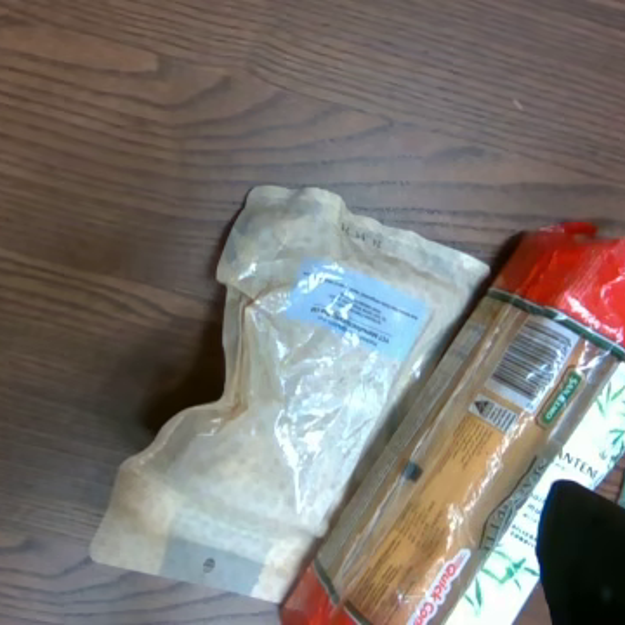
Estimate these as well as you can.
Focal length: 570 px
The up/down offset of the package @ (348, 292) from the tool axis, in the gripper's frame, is 42 mm down.
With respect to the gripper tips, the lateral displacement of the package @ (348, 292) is 58 mm right.
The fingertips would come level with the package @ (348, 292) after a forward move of 189 mm.
